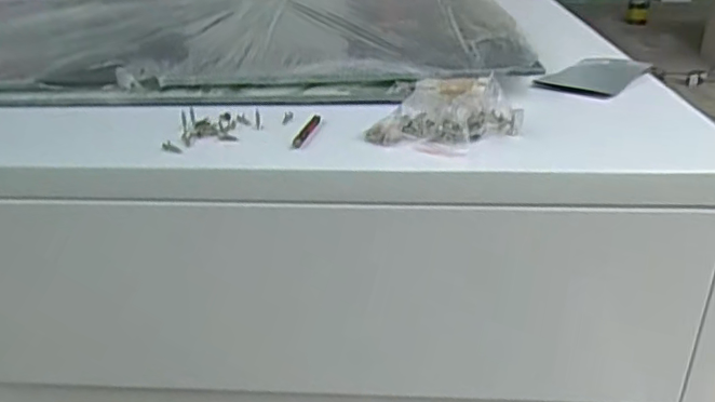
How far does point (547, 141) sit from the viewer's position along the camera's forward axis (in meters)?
0.453

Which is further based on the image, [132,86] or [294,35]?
[294,35]

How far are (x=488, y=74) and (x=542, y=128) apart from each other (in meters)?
0.087

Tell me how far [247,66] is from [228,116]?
95 millimetres

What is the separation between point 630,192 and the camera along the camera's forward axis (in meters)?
0.426

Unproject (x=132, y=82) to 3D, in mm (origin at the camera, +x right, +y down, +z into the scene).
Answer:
(-197, -103, 550)

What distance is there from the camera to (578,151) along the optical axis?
17.30 inches

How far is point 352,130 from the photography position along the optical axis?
1.555 ft

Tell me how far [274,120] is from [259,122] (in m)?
0.012

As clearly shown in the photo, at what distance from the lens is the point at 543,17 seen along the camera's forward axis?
0.825 m

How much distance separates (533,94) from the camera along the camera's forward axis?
1.809 ft

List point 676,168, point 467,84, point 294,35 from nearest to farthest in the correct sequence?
point 676,168, point 467,84, point 294,35

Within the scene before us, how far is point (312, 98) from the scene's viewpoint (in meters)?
0.534

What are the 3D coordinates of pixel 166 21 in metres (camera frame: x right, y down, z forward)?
(-0.237, -0.224, 0.783)

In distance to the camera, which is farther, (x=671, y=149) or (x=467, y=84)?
(x=467, y=84)

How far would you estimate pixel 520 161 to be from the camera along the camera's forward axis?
430 millimetres

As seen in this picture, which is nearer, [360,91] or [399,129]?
[399,129]

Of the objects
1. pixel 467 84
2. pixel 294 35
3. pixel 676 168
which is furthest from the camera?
pixel 294 35

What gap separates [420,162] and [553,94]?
19.1 cm

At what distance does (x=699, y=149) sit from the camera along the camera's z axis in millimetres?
424

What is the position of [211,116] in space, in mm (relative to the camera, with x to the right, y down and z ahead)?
(-116, -67, 499)

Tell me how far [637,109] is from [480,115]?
14.4cm

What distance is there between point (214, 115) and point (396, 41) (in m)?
0.220
